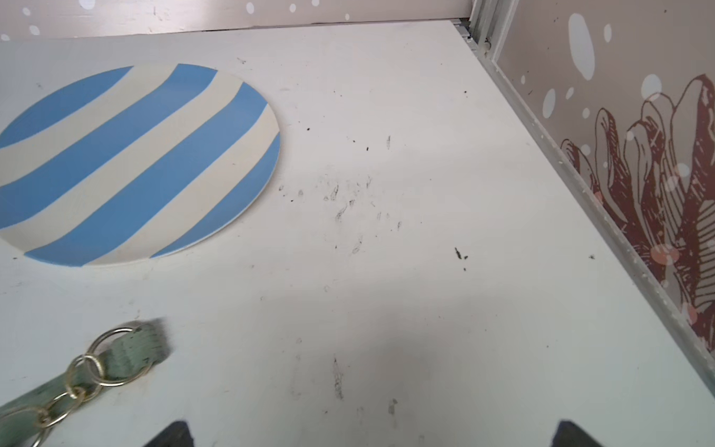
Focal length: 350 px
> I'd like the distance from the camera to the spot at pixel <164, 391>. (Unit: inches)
7.5
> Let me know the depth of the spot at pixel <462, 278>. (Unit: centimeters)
24.0
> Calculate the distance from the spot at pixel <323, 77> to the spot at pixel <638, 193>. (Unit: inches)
12.4
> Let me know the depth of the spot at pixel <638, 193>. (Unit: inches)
12.4
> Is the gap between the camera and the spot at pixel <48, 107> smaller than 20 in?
Yes
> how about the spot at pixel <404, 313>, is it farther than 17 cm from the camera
Yes
